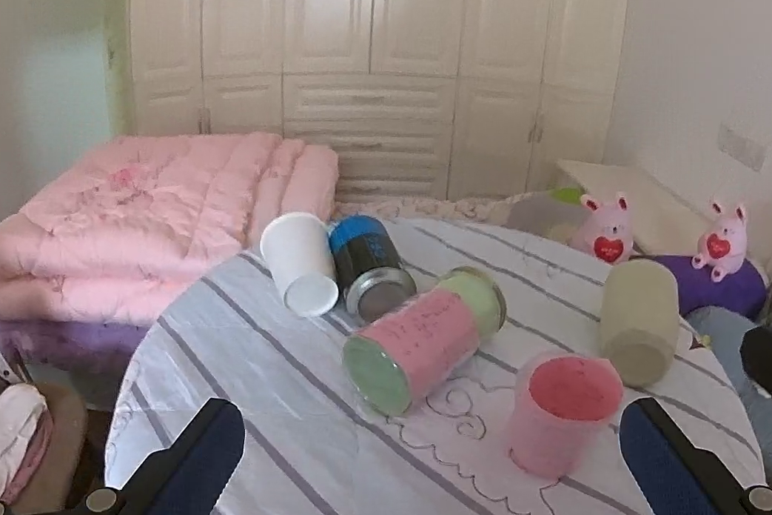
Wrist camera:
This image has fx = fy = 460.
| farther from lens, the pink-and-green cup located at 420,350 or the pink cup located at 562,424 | the pink-and-green cup |
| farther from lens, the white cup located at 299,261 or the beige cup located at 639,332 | the white cup |
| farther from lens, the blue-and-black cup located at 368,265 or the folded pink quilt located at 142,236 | the folded pink quilt |
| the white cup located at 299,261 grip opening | 61 millimetres |
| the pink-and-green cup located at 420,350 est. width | 60 millimetres |
